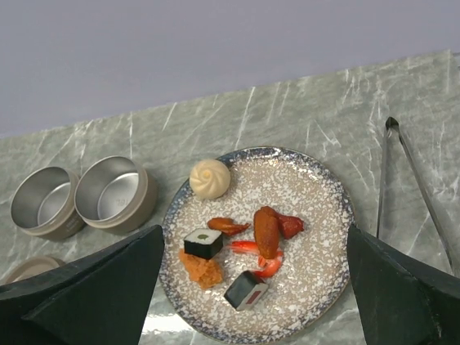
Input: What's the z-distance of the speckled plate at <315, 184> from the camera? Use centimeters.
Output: Somewhere near 45.1 centimeters.
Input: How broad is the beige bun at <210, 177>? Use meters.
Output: About 0.059 meters across.
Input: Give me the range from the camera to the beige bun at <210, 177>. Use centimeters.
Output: Estimated at 45.0 centimeters.
